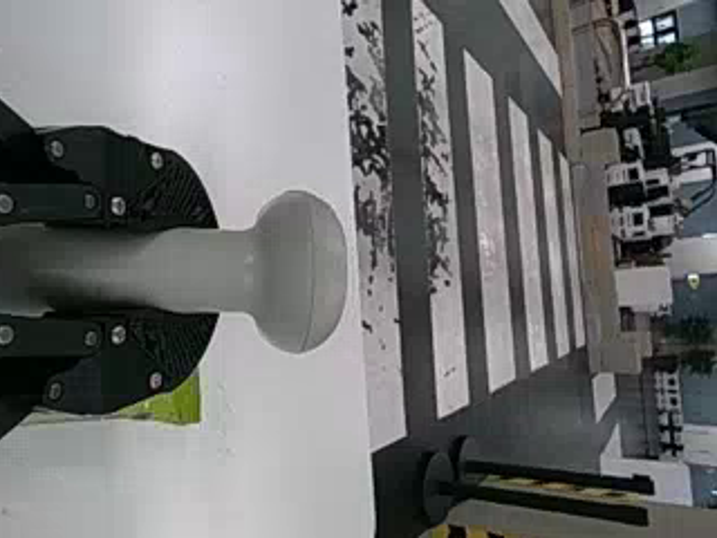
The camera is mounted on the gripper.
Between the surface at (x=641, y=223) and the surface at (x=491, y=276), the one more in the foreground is the surface at (x=491, y=276).
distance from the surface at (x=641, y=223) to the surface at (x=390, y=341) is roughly 7.57 m
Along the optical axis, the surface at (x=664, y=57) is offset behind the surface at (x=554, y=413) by 8.43 m.
